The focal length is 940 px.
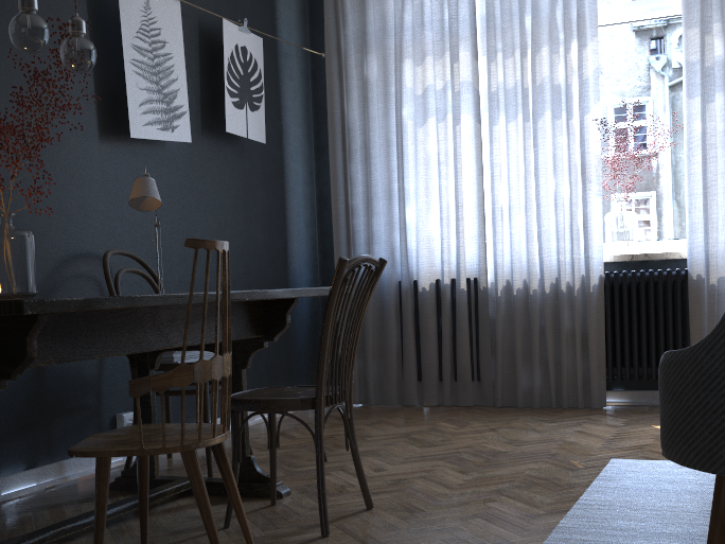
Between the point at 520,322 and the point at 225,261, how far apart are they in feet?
10.4

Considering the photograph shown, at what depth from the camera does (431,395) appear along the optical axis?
5.45 metres

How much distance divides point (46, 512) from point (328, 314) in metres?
1.27

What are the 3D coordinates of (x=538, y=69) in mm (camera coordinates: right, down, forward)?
(962, -1099, 5173)

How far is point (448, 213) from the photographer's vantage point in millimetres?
5447

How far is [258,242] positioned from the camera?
526 centimetres

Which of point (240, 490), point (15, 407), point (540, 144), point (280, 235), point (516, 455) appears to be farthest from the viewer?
point (280, 235)

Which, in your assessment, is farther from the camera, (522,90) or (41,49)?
(522,90)

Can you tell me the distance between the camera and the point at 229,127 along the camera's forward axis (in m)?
4.83

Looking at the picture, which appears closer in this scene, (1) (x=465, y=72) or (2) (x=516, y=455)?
(2) (x=516, y=455)

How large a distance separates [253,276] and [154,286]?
114 centimetres

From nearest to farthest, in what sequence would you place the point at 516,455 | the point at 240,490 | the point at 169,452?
the point at 169,452 → the point at 240,490 → the point at 516,455

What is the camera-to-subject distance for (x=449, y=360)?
5.41m

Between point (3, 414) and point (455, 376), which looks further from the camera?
point (455, 376)

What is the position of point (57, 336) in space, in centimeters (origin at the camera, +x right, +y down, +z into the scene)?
(-75, 16, 232)

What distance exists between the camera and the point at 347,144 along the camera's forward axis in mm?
5683

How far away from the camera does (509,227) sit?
527cm

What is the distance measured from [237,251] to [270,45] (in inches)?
50.6

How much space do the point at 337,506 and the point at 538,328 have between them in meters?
2.41

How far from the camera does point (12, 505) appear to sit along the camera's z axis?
3312mm

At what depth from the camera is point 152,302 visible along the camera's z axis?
7.44ft

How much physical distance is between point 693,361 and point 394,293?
3869mm

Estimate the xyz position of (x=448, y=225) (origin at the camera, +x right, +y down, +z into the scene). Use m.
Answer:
(0.50, -0.27, 5.44)
